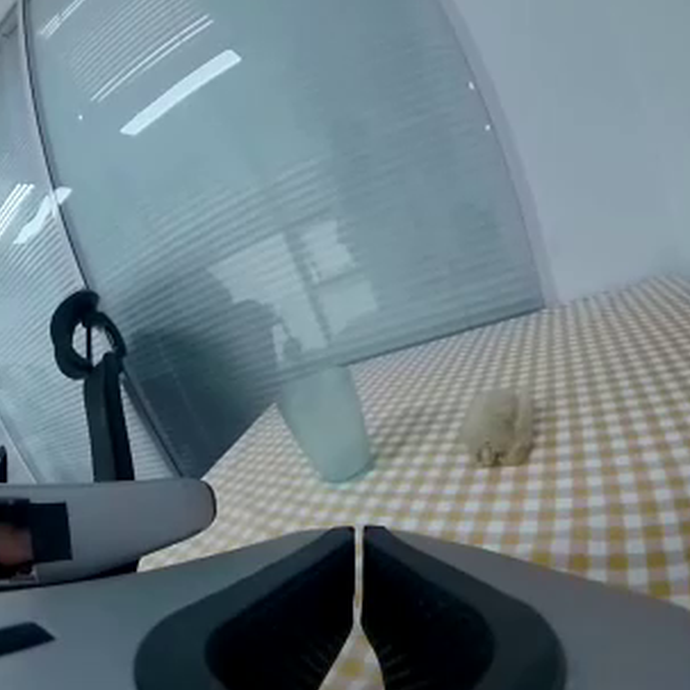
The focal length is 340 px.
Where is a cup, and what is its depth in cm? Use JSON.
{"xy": [329, 417], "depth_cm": 29.7}
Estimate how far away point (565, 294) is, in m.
0.585
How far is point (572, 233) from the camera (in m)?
0.544
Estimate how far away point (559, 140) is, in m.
0.495
